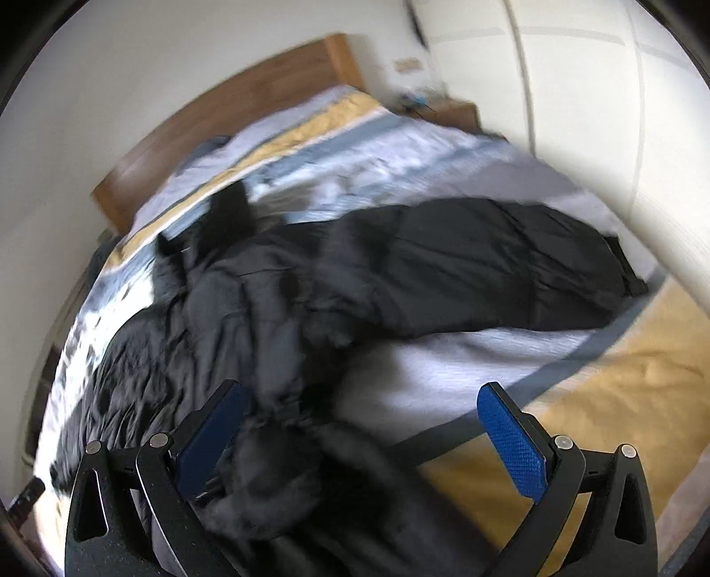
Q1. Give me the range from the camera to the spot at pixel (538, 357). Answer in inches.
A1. It's 7.5 in away.

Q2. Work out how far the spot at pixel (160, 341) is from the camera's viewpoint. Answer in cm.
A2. Looks like 34.3 cm.

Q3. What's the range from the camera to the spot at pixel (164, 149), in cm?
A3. That's 110.7 cm.

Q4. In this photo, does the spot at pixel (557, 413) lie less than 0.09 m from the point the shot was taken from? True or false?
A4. false

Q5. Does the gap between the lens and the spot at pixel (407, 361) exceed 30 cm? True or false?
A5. false

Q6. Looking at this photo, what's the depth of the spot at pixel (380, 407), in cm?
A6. Maybe 21.0 cm.

